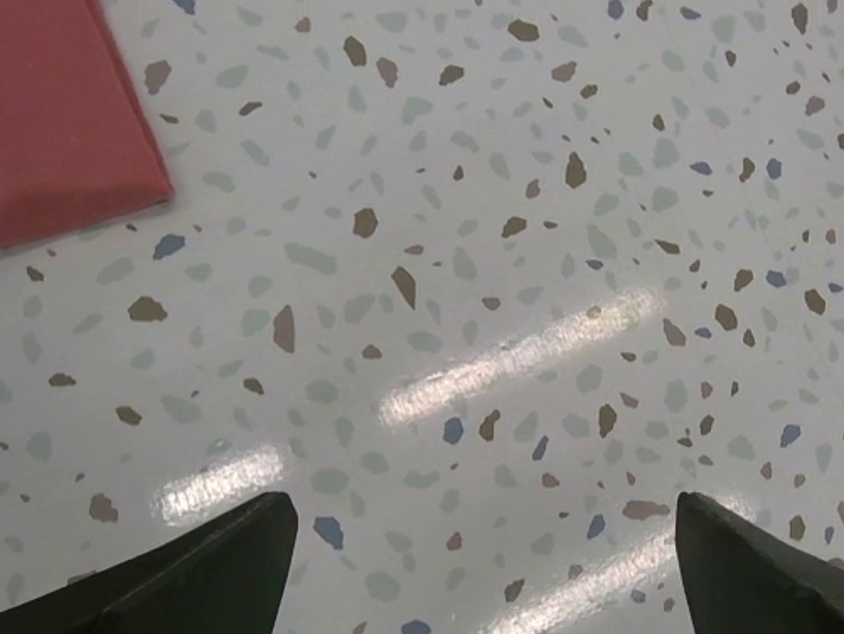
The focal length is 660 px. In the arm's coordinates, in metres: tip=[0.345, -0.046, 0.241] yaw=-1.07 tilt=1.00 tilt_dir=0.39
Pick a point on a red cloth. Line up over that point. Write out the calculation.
Red cloth: at (63, 154)
Going straight down, the gripper lands at: (427, 500)
Gap right in the picture ≈ -0.193 m
Gap up in the picture ≈ 0.176 m
Picture right, in the arm's axes = (cos(yaw), sin(yaw)) = (cos(-1.07), sin(-1.07)) = (0.480, -0.877)
Picture up, in the arm's axes = (-sin(yaw), cos(yaw)) = (0.877, 0.480)
Move = gap right · picture right + gap up · picture up = -0.193 · (0.480, -0.877) + 0.176 · (0.877, 0.480) = (0.062, 0.254) m
New position = tip + move = (0.345, -0.046) + (0.062, 0.254) = (0.407, 0.208) m
Length of the move = √(0.062² + 0.254²) = 0.261 m
Lined up already (within 0.02 m)? 0.261 ≥ 0.02, so no
